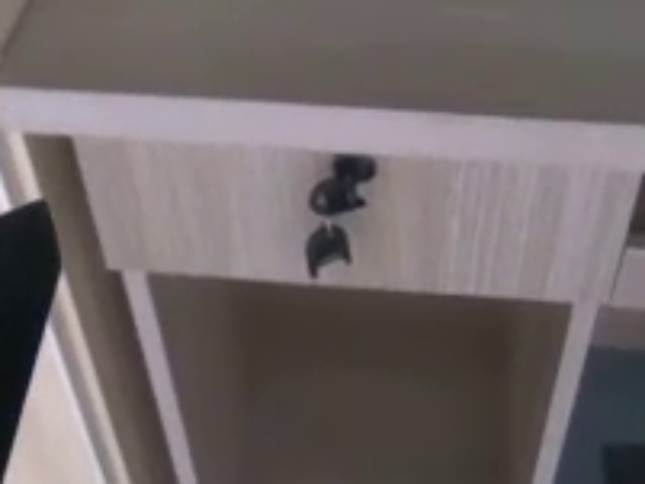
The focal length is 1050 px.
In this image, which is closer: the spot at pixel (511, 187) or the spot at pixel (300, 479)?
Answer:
the spot at pixel (511, 187)
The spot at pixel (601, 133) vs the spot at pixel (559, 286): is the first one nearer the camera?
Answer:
yes
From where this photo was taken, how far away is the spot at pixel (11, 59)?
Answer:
around 0.527 m
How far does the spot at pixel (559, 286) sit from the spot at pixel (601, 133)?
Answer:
around 0.128 m
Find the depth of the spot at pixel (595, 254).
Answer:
around 0.571 m
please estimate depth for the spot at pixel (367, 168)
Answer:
around 0.530 m
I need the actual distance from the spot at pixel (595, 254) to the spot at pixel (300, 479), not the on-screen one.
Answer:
around 0.524 m
